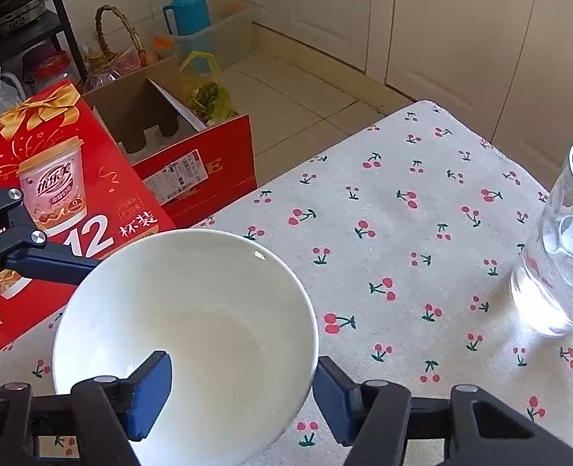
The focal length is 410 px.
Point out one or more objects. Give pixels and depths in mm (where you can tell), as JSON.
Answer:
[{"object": "white bowl", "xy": [202, 309], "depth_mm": 169}, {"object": "red gift box", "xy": [41, 218]}]

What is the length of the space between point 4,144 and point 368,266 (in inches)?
15.64

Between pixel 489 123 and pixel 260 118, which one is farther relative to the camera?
pixel 260 118

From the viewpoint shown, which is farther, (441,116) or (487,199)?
(441,116)

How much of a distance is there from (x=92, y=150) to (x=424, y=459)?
0.36m

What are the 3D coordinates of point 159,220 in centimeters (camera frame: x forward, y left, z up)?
(29.6, 9.4, 1.0)

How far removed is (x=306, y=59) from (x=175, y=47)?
45.7 cm

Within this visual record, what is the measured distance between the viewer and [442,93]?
1.03 meters

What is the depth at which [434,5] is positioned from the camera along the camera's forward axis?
87.7cm

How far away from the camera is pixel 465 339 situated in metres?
0.21

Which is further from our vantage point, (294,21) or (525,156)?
(294,21)

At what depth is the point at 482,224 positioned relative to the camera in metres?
0.26

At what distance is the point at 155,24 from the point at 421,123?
1.41 m

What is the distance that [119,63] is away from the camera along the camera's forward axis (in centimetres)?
110.6

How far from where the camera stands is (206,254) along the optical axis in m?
0.17

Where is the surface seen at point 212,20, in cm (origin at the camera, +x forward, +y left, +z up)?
(137.8, 25.7, 80.3)

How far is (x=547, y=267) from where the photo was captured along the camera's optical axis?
0.19m

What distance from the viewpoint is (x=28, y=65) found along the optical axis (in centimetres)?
104.4
